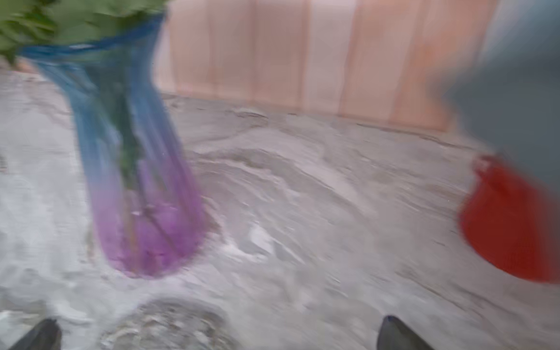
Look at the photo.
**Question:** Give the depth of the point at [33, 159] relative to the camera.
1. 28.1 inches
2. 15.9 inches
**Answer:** 2

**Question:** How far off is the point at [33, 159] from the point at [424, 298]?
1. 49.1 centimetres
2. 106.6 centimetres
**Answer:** 1

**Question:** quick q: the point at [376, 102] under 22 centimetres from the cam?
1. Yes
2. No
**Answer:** 2

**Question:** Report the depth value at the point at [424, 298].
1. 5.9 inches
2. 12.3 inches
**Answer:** 2

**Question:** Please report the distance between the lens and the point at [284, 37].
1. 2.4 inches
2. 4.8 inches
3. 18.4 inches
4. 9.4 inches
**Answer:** 3

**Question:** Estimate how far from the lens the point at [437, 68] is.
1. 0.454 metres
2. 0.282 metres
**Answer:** 1

